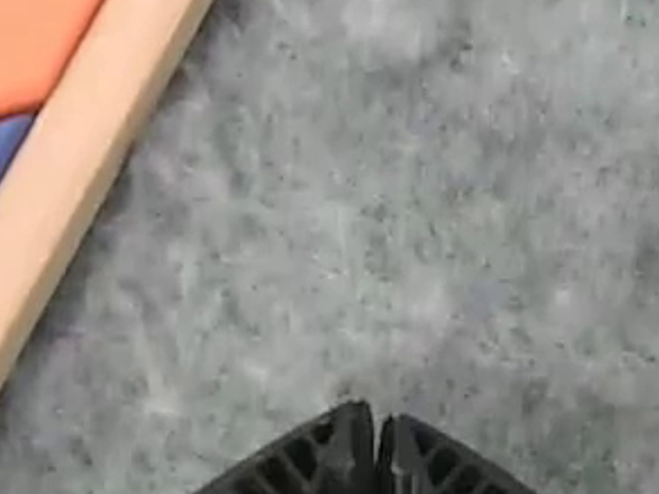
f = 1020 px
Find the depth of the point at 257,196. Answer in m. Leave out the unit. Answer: 0.138
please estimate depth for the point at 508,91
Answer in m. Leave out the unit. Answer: 0.143
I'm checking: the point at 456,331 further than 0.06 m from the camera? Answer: Yes.
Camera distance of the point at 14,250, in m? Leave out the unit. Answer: 0.138
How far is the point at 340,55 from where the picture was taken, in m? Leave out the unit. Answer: 0.143
